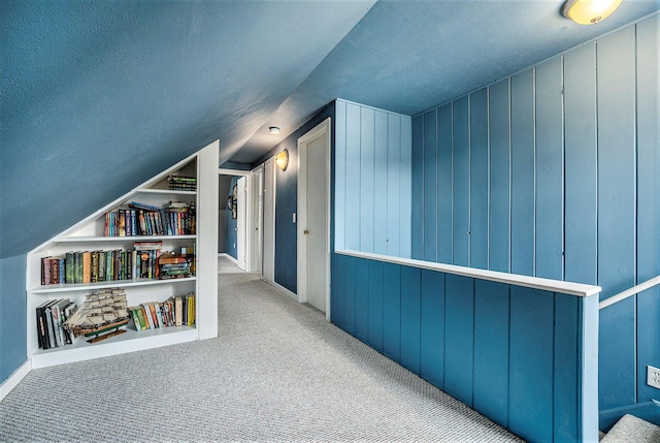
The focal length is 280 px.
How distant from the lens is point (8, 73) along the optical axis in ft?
1.63

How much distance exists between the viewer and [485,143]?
241cm

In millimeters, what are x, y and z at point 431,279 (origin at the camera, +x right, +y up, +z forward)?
(628, -357, 1723)

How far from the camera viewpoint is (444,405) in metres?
1.51

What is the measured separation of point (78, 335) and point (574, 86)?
3931 mm

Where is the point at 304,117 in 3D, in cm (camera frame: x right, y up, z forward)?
(-29, 119, 318)

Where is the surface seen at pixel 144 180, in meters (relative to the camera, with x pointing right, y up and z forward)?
(-1.46, 0.33, 2.21)

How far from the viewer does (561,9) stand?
1.52 meters

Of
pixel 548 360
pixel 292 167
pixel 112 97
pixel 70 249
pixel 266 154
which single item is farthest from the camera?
pixel 266 154

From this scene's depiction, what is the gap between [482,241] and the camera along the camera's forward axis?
2.42 meters

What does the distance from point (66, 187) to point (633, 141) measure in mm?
2970

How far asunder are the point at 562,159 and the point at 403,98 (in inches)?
54.4

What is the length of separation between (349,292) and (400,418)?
118 centimetres

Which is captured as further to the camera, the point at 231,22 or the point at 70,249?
the point at 70,249

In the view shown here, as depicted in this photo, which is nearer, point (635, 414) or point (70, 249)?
point (635, 414)

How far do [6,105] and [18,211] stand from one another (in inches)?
33.0

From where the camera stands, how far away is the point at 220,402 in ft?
4.96

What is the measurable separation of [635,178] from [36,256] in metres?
3.91

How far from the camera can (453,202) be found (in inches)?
105

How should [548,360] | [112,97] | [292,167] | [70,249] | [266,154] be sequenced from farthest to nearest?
[266,154] > [292,167] > [70,249] > [548,360] > [112,97]

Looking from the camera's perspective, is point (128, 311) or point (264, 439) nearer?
point (264, 439)

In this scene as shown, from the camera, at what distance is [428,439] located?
49.7 inches

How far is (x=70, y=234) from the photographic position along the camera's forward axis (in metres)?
2.12
